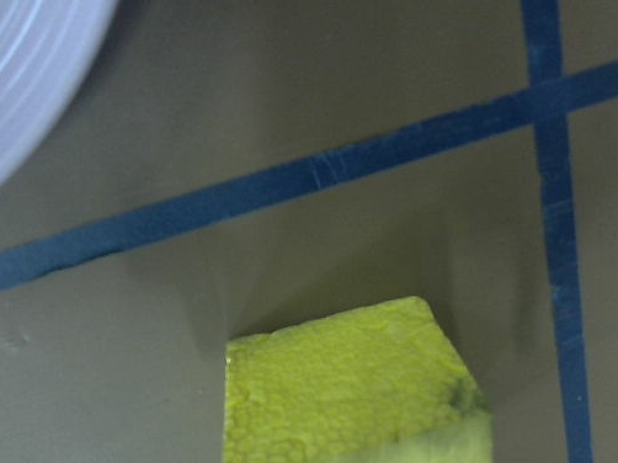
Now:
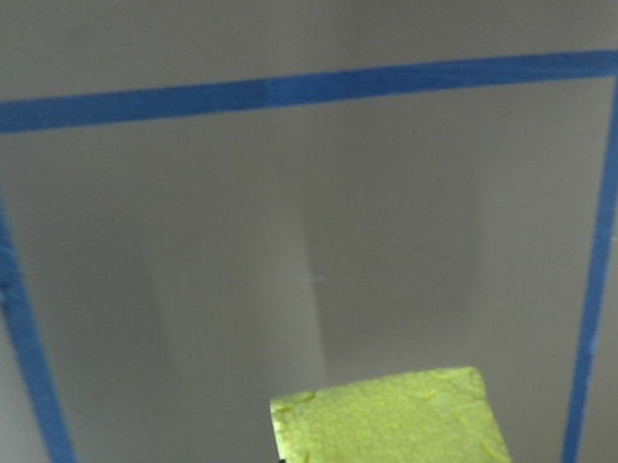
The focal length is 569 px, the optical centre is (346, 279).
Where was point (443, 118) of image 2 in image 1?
out of view
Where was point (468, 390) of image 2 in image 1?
moved
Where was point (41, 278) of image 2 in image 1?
[593, 271]
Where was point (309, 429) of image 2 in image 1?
moved
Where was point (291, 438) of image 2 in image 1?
moved
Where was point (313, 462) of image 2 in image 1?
moved
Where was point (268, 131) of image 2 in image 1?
out of view
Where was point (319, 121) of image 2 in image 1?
out of view
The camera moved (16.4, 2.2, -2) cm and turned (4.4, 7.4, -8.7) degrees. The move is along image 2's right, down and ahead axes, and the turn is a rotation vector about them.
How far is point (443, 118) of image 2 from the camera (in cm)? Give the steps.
Match in image 1: out of view, so can't triangulate
Depth by eye ≈ 21.9 cm
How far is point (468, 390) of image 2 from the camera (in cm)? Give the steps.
Match in image 1: it moved, so can't triangulate
Depth by eye ≈ 15.0 cm
